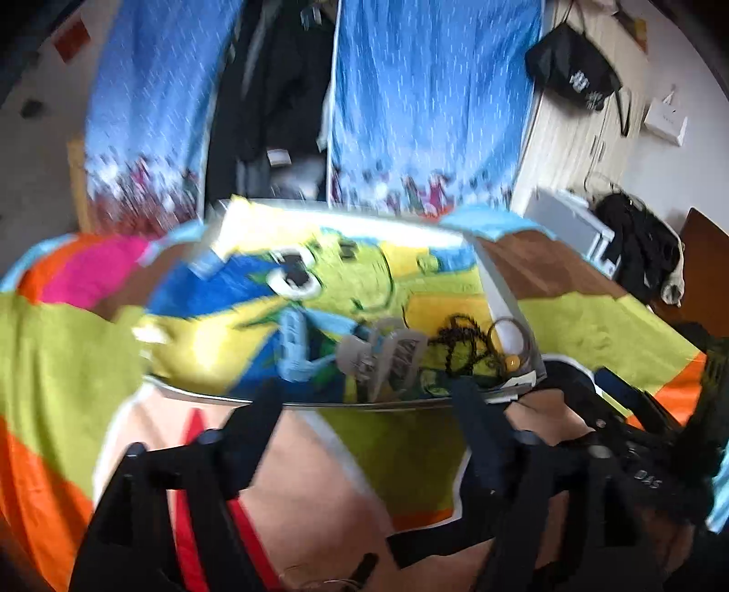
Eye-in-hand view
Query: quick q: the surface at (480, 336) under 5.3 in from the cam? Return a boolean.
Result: false
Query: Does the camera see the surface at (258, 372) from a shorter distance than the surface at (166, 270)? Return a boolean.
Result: true
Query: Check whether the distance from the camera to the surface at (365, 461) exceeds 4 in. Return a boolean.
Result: true
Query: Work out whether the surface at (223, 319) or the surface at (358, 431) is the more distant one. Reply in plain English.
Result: The surface at (223, 319) is further.
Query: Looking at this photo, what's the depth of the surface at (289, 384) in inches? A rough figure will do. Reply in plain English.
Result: It's 8 in away.
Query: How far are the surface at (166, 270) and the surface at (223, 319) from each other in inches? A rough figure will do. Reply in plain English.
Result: Around 6 in.
